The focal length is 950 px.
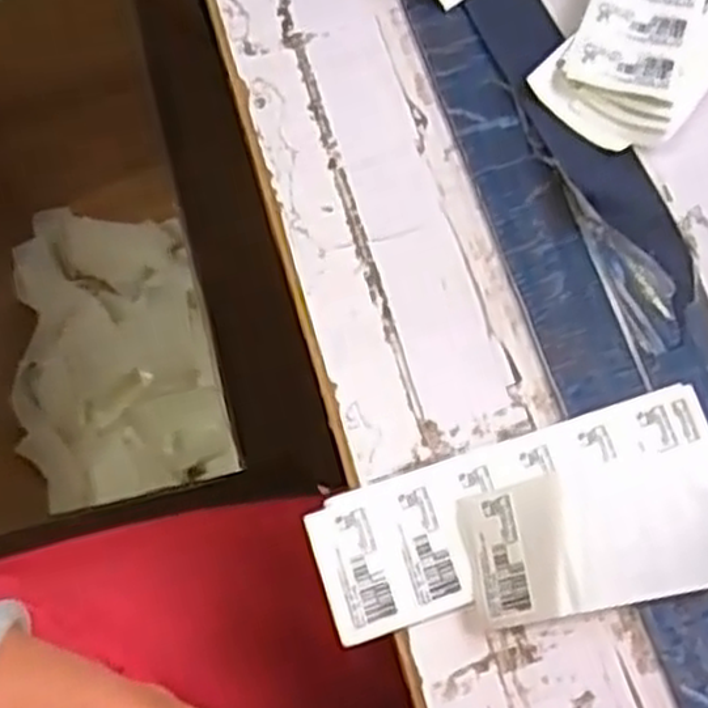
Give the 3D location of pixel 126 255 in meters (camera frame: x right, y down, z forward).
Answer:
(-0.282, -0.123, 1.203)

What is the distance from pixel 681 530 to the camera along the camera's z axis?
1.136 feet

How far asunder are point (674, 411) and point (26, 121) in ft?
2.928

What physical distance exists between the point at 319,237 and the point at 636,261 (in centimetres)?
14.0

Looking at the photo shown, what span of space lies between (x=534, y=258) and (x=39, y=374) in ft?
2.809

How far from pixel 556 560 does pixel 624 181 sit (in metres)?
0.177

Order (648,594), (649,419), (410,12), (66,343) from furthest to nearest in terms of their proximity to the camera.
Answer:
1. (66,343)
2. (410,12)
3. (649,419)
4. (648,594)

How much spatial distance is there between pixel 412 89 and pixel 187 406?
0.740 meters

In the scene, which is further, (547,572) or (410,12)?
(410,12)

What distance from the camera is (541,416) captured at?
15.28 inches

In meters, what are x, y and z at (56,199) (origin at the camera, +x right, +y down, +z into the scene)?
(-0.360, -0.189, 1.181)

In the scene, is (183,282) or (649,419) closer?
(649,419)

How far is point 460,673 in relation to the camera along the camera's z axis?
1.169 ft

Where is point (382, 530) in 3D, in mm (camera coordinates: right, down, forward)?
(12, 69, 371)

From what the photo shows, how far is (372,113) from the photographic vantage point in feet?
1.459

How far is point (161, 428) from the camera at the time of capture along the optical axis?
1129 mm

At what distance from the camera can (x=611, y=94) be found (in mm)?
424

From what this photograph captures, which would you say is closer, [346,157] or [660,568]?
[660,568]

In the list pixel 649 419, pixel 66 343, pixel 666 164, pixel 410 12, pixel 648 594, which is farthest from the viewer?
pixel 66 343

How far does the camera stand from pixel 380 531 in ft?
1.216

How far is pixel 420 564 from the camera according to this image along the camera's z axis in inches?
14.36

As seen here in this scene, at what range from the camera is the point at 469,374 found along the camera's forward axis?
396 millimetres
